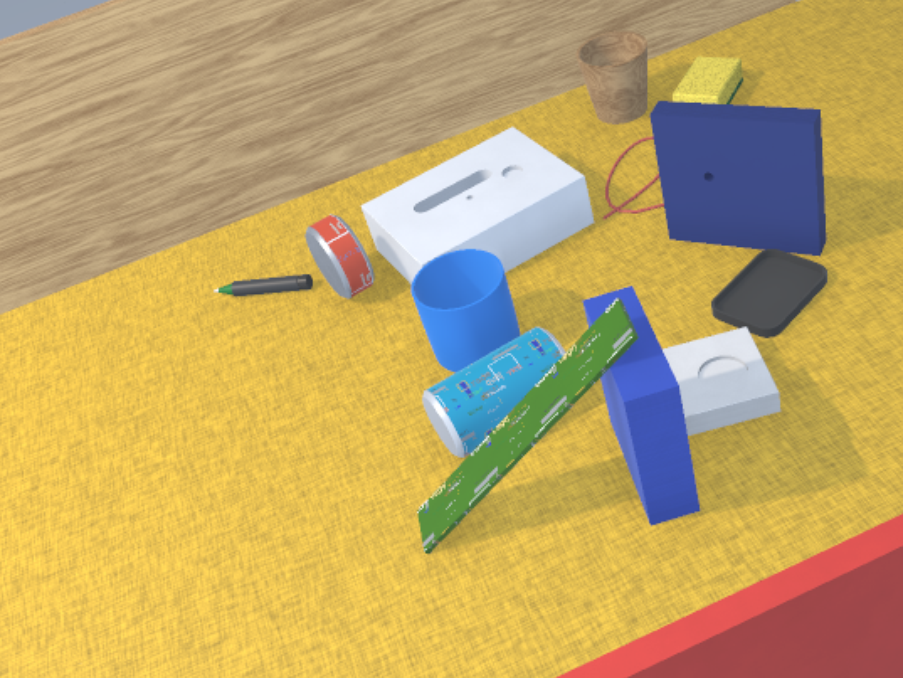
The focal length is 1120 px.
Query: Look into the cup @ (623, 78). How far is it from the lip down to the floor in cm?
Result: 8 cm.
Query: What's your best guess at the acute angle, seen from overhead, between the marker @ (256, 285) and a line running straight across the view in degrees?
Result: 9°.
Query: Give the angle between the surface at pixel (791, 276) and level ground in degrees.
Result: 0°.
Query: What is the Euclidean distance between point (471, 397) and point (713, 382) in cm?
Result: 20 cm.
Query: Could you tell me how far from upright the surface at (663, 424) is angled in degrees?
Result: 0°.
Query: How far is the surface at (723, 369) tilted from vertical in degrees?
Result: 89°.
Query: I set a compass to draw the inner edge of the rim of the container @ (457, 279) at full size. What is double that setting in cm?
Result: 8 cm.
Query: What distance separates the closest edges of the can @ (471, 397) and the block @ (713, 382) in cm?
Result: 6 cm.
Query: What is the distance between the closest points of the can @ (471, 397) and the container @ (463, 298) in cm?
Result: 3 cm.
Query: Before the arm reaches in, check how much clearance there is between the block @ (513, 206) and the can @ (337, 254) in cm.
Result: 3 cm.
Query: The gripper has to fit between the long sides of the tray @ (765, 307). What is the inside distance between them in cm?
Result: 7 cm.
